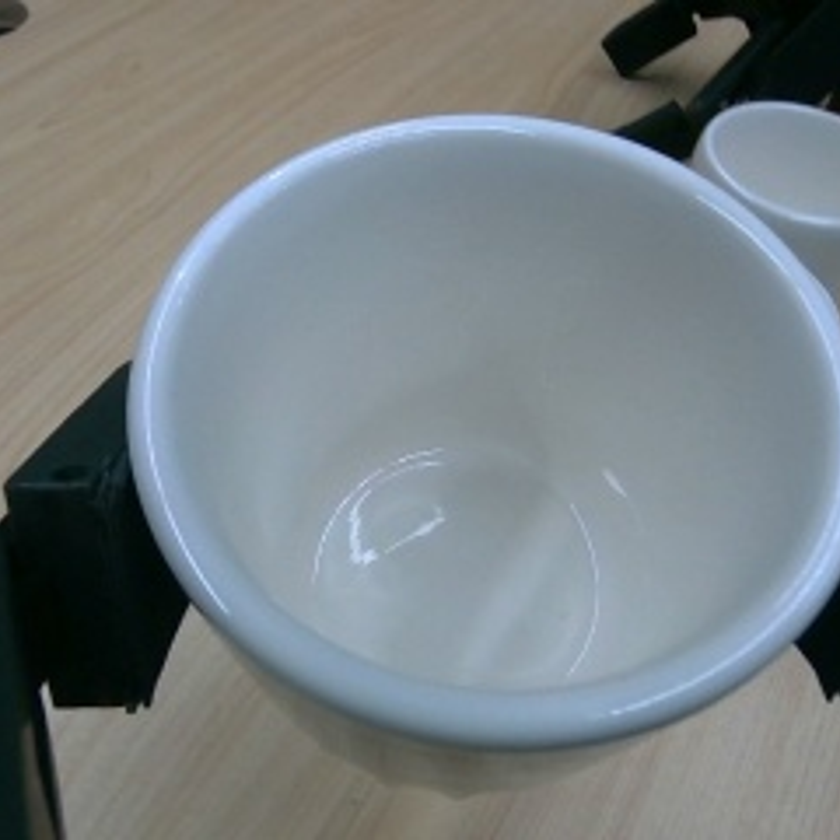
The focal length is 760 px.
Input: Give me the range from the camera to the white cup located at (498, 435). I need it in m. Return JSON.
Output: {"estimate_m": 0.127}
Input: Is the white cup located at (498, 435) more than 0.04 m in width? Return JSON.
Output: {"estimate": true}
